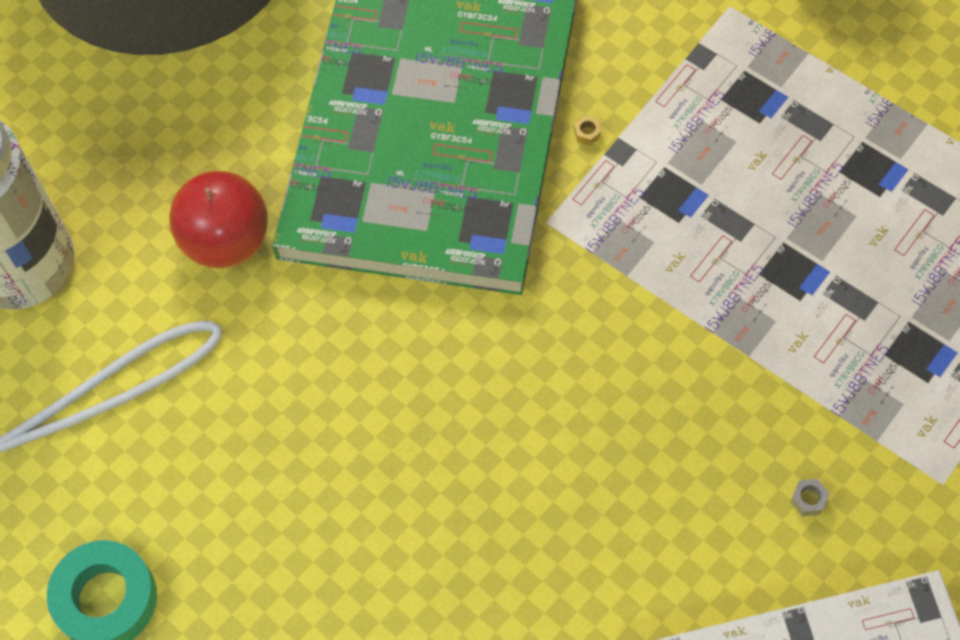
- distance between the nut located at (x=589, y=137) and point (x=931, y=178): 22.4 cm
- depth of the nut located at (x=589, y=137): 110.7 cm
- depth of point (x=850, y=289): 106.3 cm
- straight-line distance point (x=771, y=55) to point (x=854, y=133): 8.0 cm
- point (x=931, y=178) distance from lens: 109.4 cm
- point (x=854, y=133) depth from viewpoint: 111.0 cm
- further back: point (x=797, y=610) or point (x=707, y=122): Point (x=707, y=122)
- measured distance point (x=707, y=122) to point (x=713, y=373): 18.1 cm
